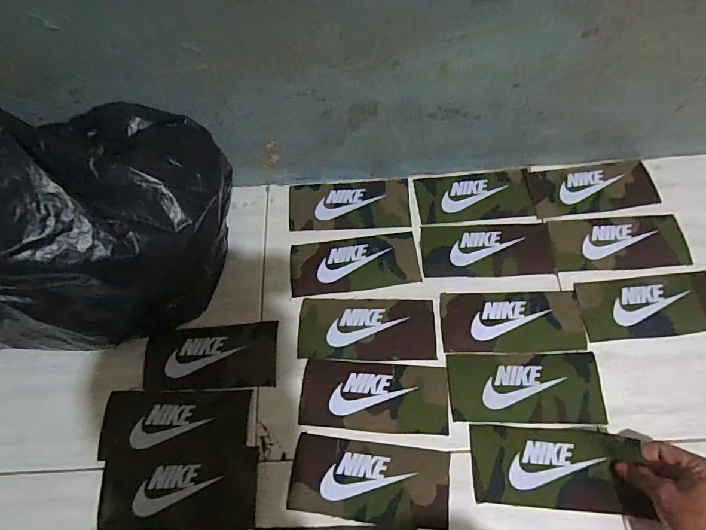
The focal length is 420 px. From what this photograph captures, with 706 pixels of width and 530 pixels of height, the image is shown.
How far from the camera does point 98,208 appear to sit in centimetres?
36.8

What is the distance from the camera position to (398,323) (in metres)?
0.546

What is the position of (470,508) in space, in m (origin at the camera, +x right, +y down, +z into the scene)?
(0.128, 0.265, 0.459)

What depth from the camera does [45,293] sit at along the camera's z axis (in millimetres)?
382

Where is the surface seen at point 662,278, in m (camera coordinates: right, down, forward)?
(0.404, 0.018, 0.551)

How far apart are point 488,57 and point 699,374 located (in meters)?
0.452

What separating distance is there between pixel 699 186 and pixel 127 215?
2.482 ft

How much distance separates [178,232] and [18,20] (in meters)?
0.253

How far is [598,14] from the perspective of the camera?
0.432 m

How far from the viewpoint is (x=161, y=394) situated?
523 millimetres

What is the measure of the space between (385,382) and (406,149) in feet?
1.051

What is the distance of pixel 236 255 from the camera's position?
23.46 inches

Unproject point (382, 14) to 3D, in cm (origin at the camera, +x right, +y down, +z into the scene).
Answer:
(3.0, -25.4, 42.9)

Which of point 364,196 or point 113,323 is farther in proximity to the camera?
point 364,196

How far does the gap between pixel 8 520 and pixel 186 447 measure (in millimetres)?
254

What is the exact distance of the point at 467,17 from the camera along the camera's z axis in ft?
1.422

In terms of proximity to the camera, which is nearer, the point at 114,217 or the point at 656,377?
the point at 114,217

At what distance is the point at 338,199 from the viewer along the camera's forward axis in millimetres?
630

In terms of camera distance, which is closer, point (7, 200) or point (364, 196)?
point (7, 200)

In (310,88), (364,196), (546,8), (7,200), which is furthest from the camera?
(364,196)

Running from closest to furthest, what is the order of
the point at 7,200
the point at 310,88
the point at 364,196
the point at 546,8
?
the point at 7,200
the point at 546,8
the point at 310,88
the point at 364,196

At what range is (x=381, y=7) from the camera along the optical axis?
1.392 feet

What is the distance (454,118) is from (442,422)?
0.381 metres
